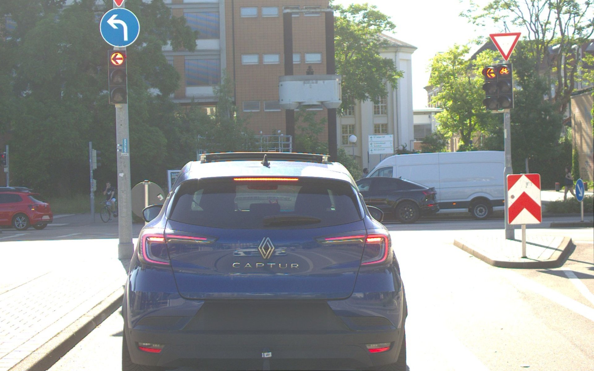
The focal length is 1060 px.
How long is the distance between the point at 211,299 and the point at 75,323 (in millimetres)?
3734

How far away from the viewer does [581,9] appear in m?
67.9

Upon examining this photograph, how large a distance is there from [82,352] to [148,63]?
49.0 meters

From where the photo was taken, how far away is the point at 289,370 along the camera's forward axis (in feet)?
20.2

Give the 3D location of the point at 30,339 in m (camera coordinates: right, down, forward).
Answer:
(-2.18, 1.29, 8.72)

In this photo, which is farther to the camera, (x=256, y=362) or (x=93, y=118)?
(x=93, y=118)

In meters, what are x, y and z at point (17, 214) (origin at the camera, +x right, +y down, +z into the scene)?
(-10.17, 1.18, 38.81)

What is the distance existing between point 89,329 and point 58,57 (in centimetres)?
4842

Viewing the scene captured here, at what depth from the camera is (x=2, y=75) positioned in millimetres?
52391

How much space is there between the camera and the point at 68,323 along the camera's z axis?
9565 millimetres

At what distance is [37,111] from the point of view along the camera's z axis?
5306cm

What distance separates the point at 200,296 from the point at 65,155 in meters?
48.9

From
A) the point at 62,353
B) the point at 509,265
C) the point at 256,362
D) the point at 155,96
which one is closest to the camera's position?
the point at 256,362

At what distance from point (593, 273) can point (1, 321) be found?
8793 millimetres

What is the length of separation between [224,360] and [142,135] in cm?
4980

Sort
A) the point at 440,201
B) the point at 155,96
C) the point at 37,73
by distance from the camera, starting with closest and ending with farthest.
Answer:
the point at 440,201, the point at 37,73, the point at 155,96

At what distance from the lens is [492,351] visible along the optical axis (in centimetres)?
886

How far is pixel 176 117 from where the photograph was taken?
64368 millimetres

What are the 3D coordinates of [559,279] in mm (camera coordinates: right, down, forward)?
(3541, 1297, 14197)

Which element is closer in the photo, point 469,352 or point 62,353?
point 62,353

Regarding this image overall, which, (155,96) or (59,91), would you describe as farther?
(155,96)

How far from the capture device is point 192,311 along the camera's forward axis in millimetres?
6187

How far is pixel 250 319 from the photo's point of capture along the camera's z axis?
622cm
